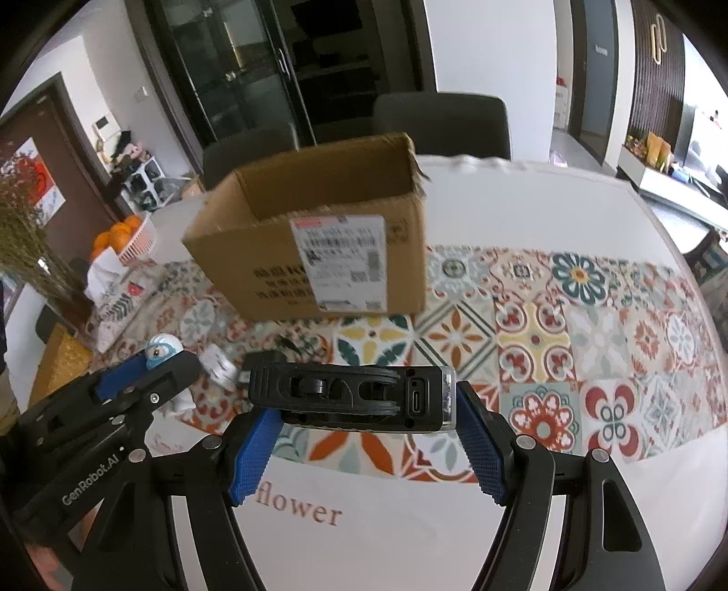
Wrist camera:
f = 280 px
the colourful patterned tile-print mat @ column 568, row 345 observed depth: 0.25 m
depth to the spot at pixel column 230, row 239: 0.23 m
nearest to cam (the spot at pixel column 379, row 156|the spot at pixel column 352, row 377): the spot at pixel column 352, row 377
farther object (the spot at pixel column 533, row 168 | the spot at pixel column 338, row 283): the spot at pixel column 533, row 168
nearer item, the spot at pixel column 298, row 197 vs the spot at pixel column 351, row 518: the spot at pixel column 351, row 518
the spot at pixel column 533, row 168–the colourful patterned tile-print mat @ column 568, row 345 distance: 0.42 m
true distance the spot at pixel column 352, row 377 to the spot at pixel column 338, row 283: 0.18 m
